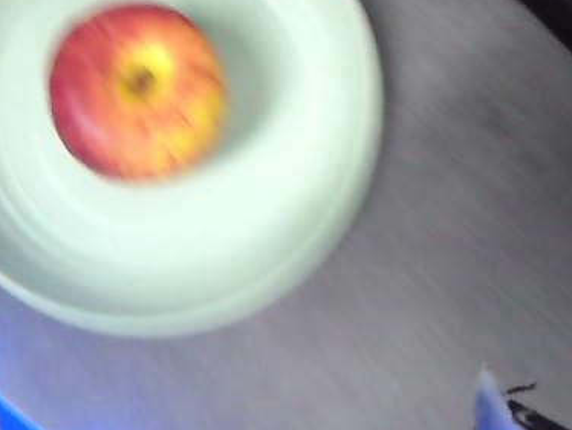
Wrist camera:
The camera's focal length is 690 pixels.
The apple at (136, 75) within 30 cm of the fingers' ends? (Y/N)
Y
How far is it from the fingertips to the green plate at (181, 254) in cm? Round it. Just the number.
19
